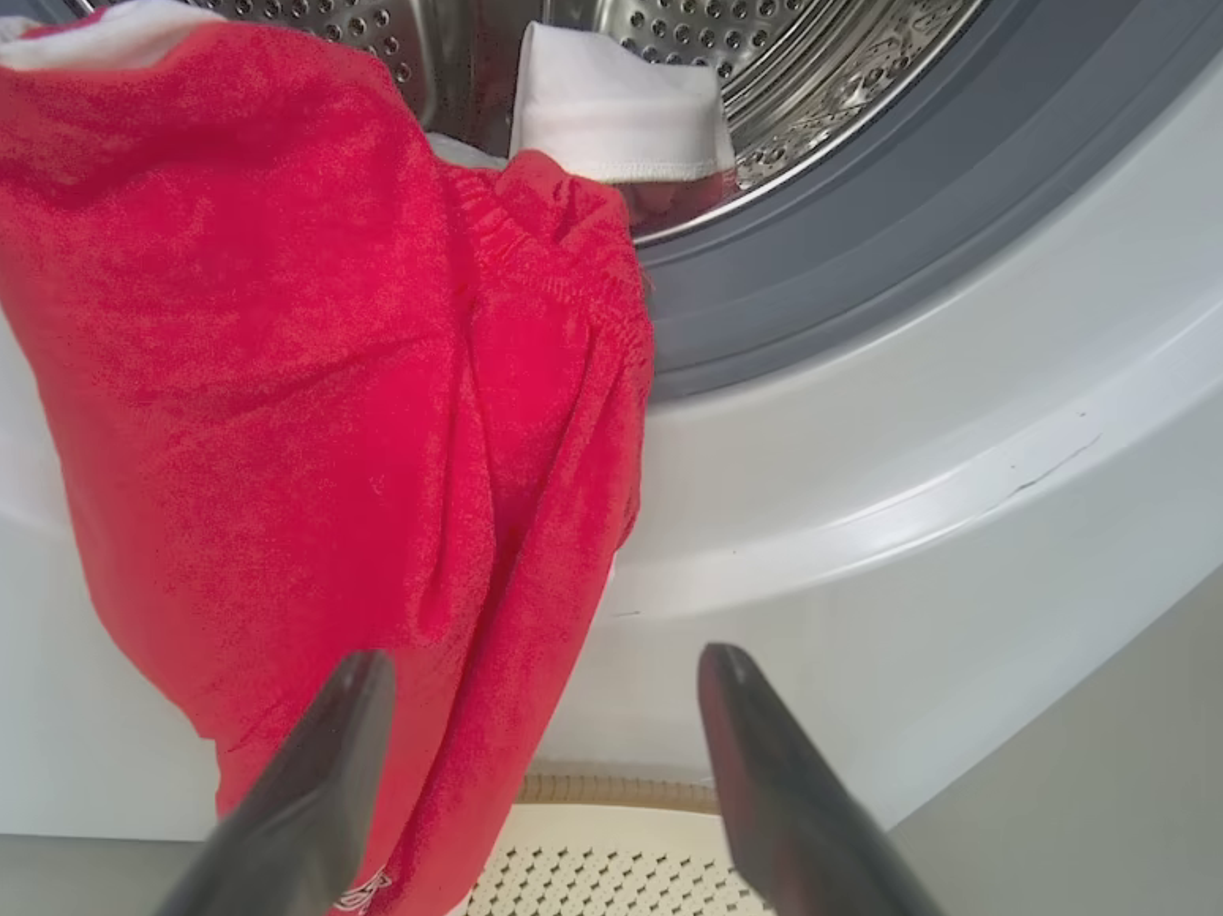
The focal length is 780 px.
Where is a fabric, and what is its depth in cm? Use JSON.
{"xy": [329, 318], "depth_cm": 17.0}
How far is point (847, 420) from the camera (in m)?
0.24
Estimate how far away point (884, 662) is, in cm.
31.4
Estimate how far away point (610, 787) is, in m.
0.35
